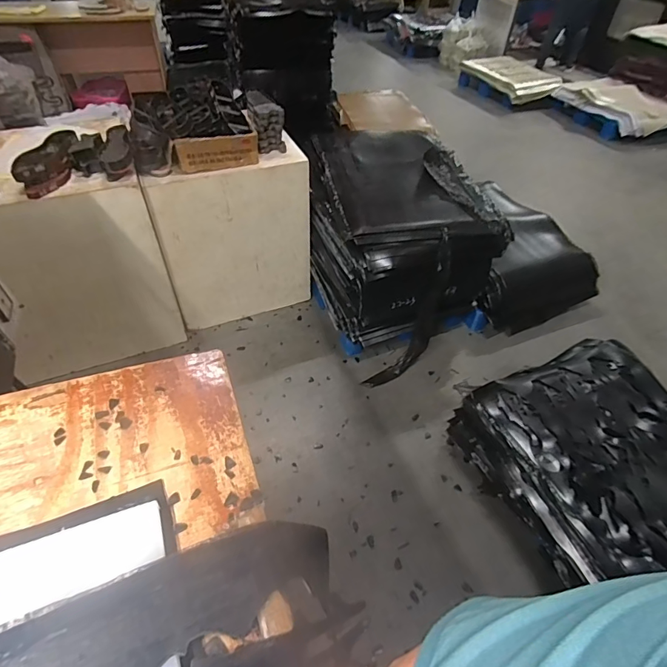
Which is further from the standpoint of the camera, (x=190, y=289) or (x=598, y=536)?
(x=190, y=289)

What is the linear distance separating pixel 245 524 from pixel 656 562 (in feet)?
3.32

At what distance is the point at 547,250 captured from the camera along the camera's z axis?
2.02 metres

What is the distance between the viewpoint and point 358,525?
137.7 centimetres

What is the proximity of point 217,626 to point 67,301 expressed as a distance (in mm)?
1519

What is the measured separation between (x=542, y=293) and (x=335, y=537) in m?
1.43

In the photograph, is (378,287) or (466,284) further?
(466,284)

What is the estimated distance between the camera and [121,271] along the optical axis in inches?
63.27

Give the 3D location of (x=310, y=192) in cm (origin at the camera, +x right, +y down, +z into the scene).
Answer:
(-9.4, -56.7, 171.9)

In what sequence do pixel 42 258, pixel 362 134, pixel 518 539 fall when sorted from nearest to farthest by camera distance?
1. pixel 518 539
2. pixel 42 258
3. pixel 362 134

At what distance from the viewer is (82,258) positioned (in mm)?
1519

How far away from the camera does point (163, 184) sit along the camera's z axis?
1.47 metres

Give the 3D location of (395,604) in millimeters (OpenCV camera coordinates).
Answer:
(178, 785, 1240)

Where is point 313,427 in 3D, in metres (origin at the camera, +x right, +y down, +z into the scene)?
(-0.075, 0.355, 1.623)

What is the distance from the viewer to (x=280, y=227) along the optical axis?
1.75 m

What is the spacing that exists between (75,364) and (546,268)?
83.53 inches

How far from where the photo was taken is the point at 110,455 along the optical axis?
1.877 ft

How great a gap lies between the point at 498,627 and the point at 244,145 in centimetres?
159.0

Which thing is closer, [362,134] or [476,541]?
[476,541]

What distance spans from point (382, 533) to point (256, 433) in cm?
55.7

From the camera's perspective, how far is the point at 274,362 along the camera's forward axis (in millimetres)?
1820

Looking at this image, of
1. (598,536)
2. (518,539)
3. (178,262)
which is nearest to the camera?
(598,536)

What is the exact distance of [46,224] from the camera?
1.37 metres
